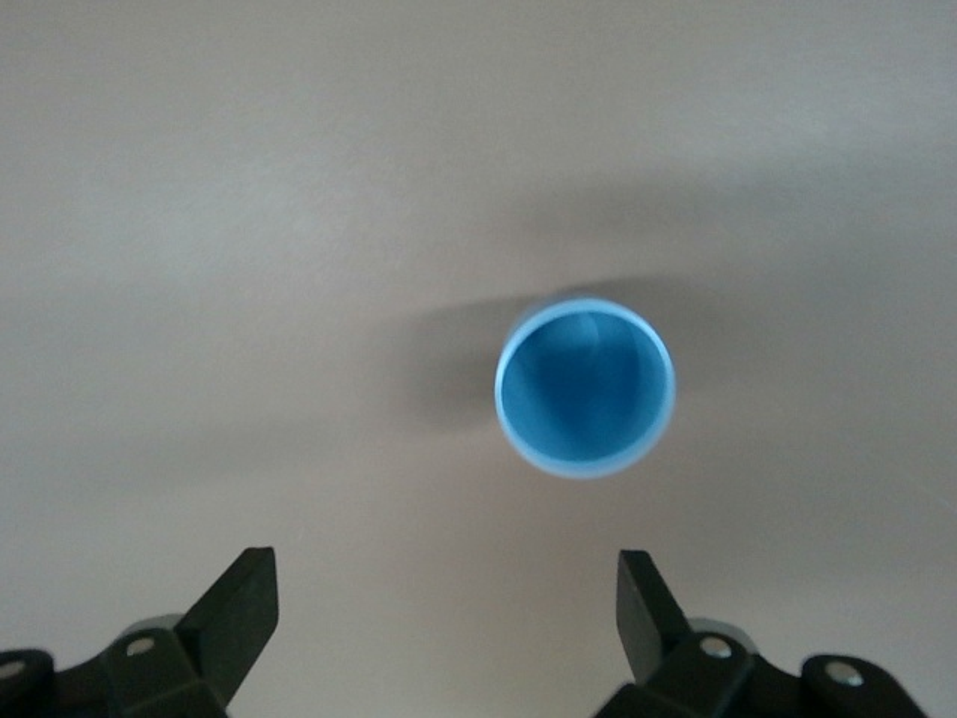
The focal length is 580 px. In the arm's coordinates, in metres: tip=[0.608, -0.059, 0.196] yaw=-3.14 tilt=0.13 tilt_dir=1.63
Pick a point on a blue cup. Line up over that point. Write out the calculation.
Blue cup: pixel (586, 373)
Going straight down, the gripper lands at: (463, 397)
Offset right in the image ≈ 0.074 m
Offset up in the image ≈ 0.016 m
Image right, in the arm's axes = (cos(yaw), sin(yaw)) = (cos(-3.14), sin(-3.14)) = (-1.000, -0.002)
Image up, in the arm's axes = (-sin(yaw), cos(yaw)) = (0.002, -1.000)
Move = offset right * image right + offset up * image up = 0.074 * (-1.000, -0.002) + 0.016 * (0.002, -1.000) = (-0.074, -0.016) m
Goal = tip + move = (0.608, -0.059) + (-0.074, -0.016) = (0.534, -0.075) m
Distance to move = sqrt((-0.074)^2 + (-0.016)^2) = 0.076 m
Lined up before the move (within 0.02 m)? 0.076 >= 0.02, so no
